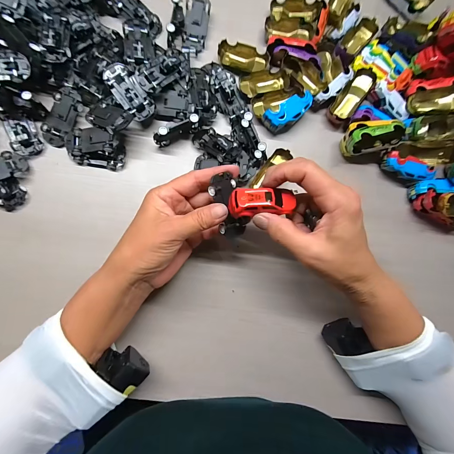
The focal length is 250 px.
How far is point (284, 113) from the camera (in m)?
0.30
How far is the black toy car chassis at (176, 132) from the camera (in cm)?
30.1
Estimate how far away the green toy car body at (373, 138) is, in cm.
30.2
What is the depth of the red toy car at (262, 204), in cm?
23.7
